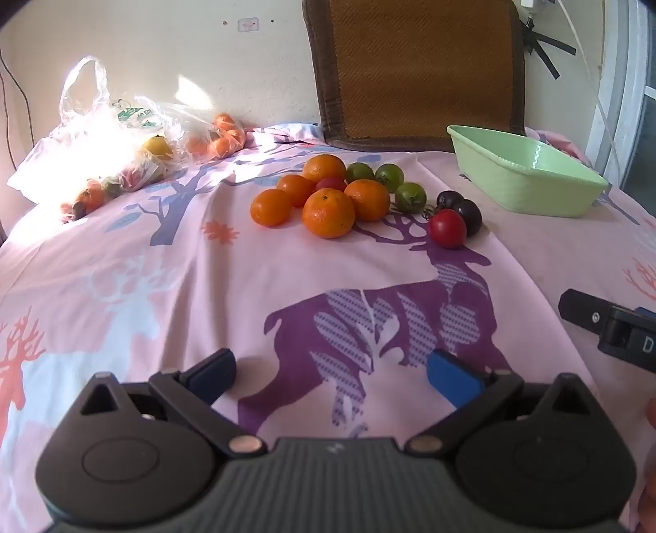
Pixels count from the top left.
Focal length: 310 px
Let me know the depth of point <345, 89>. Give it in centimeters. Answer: approx. 42.5 centimeters
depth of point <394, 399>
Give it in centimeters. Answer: approx. 13.3 centimeters
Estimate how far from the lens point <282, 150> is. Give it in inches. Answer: approx. 16.5 inches
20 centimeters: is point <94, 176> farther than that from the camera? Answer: yes
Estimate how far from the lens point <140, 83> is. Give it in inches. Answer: approx. 14.4 inches
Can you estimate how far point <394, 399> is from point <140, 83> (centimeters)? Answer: approx. 59.2 centimeters
